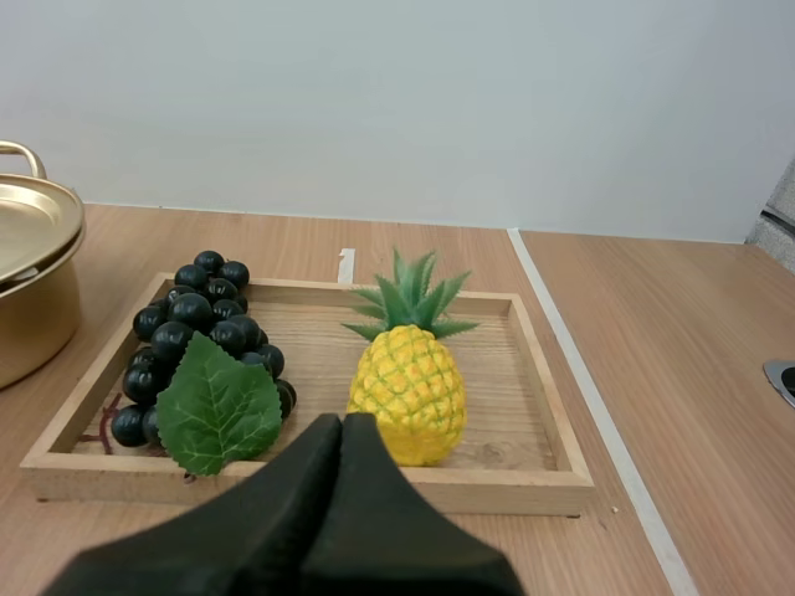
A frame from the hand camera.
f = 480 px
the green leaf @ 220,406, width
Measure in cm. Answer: 5.4 cm
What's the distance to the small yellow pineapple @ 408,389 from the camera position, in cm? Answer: 21.3 cm
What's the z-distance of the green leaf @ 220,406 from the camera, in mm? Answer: 217 mm
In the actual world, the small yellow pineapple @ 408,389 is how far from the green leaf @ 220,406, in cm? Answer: 8.5 cm
